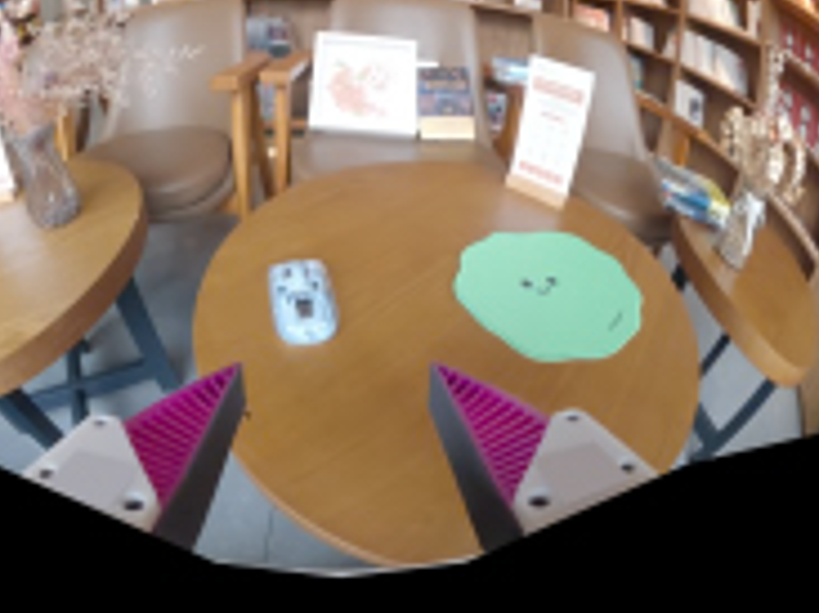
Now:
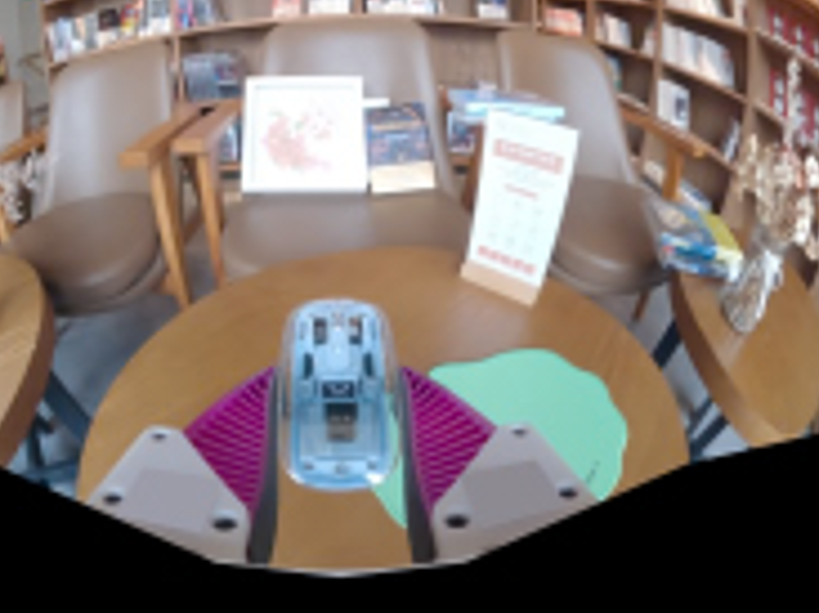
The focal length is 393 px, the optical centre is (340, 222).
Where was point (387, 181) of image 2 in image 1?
[434, 129]
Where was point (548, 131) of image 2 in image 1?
[574, 73]
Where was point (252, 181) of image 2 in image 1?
[318, 119]
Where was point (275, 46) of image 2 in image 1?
[340, 8]
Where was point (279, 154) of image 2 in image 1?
[342, 99]
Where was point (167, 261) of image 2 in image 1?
[236, 181]
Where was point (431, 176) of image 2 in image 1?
[472, 129]
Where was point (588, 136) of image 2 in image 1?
[607, 114]
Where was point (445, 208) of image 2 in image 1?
[482, 154]
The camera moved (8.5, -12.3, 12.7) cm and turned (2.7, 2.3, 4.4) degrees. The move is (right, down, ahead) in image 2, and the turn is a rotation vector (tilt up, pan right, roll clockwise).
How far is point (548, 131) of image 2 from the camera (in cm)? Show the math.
In image 1: (574, 73)
Lens distortion: too large to triangulate
Estimated depth ≈ 35.6 cm
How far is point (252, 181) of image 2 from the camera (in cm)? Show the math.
In image 1: (318, 119)
Lens distortion: small
Corrected for the turn = (318, 119) rotated by (-2.7, -2.3, -4.4) degrees = (295, 141)
Disparity in x = 295 − 252 = 43 px
Pixels from centre = 295 − 340 = -45 px
Depth = (focal length × move right − pixels from centre × move ahead) / disparity = (393 × 8.5 − (-45) × 12.7) / 43 = (3340.5 − (-571.5)) / 43 = 3912 / 43 = 91.0 cm
